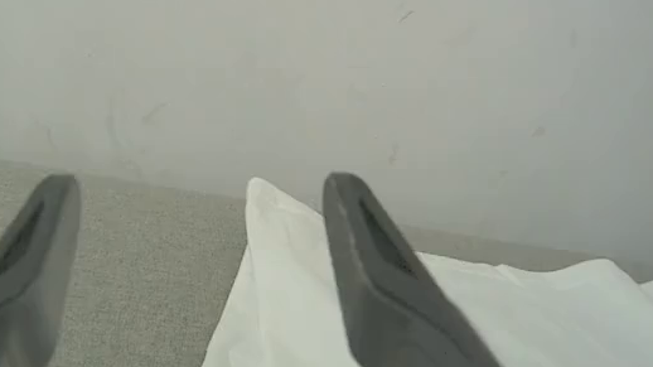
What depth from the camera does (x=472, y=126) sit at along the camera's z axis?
626mm

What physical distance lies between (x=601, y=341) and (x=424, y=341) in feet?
1.150

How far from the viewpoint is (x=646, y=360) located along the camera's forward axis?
0.380 metres

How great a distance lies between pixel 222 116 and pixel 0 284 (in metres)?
0.516

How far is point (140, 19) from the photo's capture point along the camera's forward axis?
532 millimetres

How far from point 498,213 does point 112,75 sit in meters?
0.412

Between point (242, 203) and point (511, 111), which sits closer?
point (242, 203)

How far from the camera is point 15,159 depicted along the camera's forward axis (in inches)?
22.52

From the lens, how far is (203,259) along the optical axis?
0.363 m

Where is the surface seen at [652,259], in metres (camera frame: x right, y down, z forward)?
(0.342, 0.079, 0.720)

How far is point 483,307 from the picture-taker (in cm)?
38.2

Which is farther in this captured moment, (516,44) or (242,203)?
(516,44)

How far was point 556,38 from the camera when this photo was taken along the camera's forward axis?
59.7cm

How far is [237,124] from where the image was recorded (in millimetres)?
590

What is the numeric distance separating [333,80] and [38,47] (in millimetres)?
275

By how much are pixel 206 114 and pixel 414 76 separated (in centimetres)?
19.9

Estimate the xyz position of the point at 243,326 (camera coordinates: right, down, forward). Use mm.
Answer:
(-42, 72, 314)

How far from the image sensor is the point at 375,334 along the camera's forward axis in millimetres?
83

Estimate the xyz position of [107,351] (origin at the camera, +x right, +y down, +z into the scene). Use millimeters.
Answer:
(-100, 77, 275)

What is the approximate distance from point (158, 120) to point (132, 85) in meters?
0.042
